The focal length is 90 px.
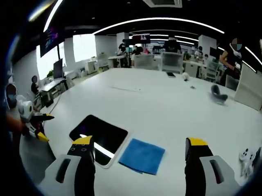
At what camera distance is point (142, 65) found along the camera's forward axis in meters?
2.03

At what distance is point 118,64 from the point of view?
13.868 feet

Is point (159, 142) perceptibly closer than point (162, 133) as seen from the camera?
Yes

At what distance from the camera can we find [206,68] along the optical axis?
173.6 cm

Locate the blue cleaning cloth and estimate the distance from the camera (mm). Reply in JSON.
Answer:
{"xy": [141, 155], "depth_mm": 213}

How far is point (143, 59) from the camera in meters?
1.94

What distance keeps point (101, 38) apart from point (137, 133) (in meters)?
6.61

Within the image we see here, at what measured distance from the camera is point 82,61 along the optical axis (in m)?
4.10

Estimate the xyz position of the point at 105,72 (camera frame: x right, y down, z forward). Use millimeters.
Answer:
(-425, -383, 1100)

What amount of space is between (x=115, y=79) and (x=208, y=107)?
0.80 metres

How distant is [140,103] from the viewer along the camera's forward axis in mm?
455

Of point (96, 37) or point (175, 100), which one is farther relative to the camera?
point (96, 37)

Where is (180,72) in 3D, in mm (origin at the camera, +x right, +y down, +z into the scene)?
(868, -543, 1478)

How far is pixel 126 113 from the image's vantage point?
15.44 inches

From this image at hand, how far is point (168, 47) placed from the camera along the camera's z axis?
6.008ft

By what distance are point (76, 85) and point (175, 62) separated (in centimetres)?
166.0

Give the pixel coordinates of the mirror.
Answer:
(98,136)

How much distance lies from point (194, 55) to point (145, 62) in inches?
113.00

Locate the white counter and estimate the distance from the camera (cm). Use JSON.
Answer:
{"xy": [163, 106], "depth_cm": 42.0}

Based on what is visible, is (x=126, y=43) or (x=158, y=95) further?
(x=126, y=43)
